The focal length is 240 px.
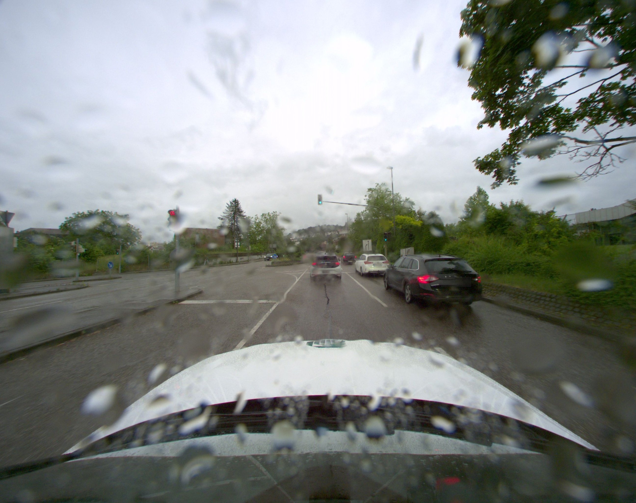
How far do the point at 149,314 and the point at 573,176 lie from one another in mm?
12980

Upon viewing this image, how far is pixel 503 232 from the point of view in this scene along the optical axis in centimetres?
1577

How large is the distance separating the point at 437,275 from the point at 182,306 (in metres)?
7.34

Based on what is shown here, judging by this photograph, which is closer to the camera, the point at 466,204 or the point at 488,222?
the point at 488,222

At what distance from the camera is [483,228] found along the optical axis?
661 inches

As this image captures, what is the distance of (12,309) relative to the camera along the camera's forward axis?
24.8 feet

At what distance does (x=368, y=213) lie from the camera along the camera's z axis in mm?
51151

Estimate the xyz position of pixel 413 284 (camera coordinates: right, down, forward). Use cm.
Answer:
(245, 90, 637)

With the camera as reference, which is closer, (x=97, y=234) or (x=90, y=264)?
(x=90, y=264)

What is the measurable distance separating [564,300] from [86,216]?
8094cm

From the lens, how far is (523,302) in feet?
21.4

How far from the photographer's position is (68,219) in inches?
2285

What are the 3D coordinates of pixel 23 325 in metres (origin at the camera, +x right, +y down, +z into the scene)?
(-6.24, 1.55, 4.97)

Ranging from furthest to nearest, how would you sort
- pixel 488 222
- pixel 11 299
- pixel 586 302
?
pixel 488 222, pixel 11 299, pixel 586 302

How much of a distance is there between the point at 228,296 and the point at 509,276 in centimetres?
982

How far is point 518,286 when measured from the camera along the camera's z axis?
7.22 metres

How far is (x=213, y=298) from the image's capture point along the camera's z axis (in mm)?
8332

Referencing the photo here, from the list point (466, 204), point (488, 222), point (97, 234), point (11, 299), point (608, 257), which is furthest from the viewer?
point (97, 234)

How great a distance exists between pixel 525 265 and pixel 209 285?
14091 millimetres

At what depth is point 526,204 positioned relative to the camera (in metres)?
15.6

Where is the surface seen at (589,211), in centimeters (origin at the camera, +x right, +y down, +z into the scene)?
(4630, -662, 4120)

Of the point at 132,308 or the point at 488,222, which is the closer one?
the point at 132,308

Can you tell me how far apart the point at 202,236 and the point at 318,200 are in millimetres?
58666
